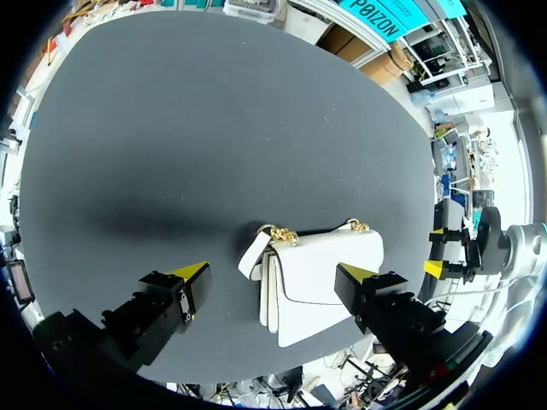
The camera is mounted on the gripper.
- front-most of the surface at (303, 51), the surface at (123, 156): the surface at (123, 156)
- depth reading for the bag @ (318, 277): 19.1cm
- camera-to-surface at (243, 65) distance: 21.5cm
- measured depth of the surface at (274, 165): 23.6cm
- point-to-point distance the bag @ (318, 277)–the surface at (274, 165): 15.1cm
